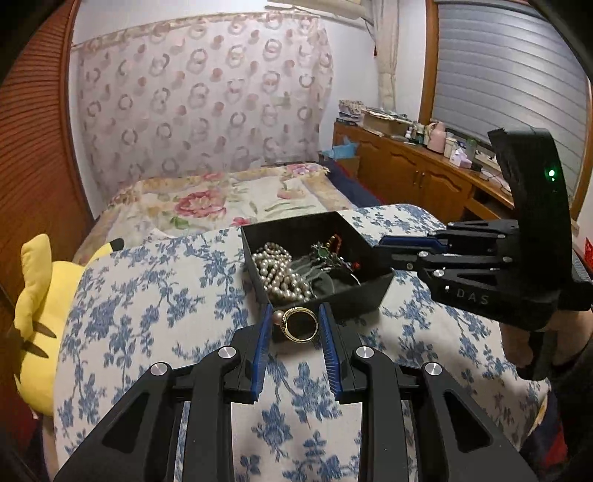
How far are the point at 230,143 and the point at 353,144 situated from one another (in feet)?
3.58

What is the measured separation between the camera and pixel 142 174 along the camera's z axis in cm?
160.1

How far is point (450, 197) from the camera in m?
1.15

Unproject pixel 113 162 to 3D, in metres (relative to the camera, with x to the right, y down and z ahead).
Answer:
(-1.599, -0.787, 1.398)

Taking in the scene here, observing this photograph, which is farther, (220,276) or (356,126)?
(356,126)

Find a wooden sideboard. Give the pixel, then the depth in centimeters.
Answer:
(418, 174), 133.5 centimeters

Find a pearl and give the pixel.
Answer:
[299,323]

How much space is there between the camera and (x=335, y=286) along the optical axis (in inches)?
10.61

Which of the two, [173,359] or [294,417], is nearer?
[294,417]

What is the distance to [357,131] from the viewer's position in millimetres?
1779

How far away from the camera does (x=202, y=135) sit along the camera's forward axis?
1663 mm

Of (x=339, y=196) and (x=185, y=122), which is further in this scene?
(x=185, y=122)

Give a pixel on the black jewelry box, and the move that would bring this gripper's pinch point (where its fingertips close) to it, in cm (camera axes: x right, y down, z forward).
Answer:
(364, 293), offset (6.6, 0.4, 7.8)

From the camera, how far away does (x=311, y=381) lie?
18.0 cm

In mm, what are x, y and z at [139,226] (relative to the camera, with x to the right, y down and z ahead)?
(-670, -111, 803)

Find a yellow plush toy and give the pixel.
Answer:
(40, 297)

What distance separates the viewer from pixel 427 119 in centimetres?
149.1

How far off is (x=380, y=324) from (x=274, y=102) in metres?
2.06

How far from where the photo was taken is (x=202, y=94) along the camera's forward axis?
143.7cm

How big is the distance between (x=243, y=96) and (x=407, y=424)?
2144 millimetres

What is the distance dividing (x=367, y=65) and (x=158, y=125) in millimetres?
2105
